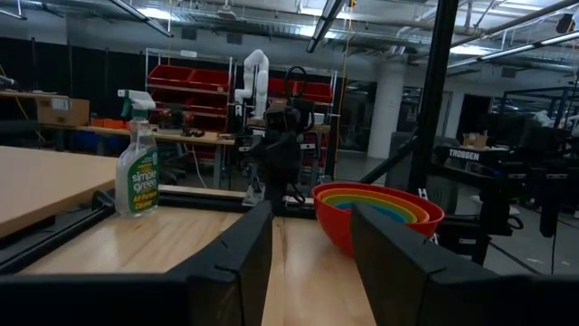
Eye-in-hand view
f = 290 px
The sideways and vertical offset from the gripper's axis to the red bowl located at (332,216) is 0.062 m to the right and 0.212 m down.
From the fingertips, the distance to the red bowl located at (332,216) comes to 0.430 m.
